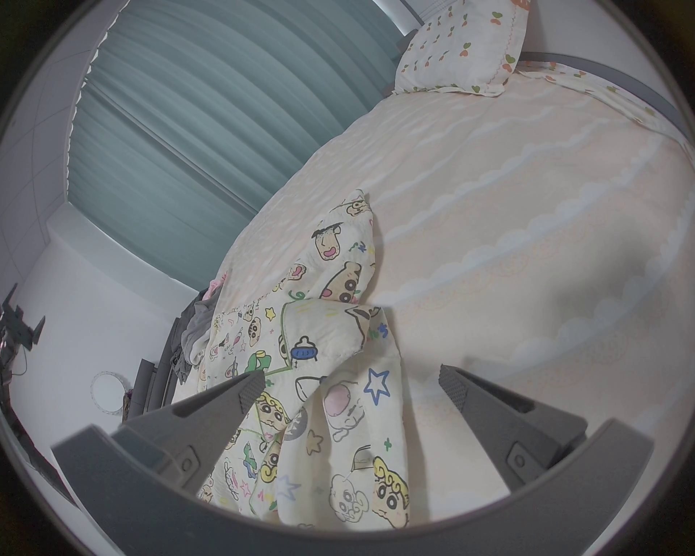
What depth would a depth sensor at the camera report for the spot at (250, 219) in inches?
59.5in or so.

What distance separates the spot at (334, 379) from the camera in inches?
Depth: 5.2in.

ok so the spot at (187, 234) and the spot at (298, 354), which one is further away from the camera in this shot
The spot at (187, 234), by depth.

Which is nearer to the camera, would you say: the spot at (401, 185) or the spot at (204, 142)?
The spot at (401, 185) is closer to the camera.

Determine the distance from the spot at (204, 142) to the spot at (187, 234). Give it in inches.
I'd say 40.1in.

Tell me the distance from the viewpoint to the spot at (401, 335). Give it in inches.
I'd say 5.3in.

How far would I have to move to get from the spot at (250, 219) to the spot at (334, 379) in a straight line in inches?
68.0in

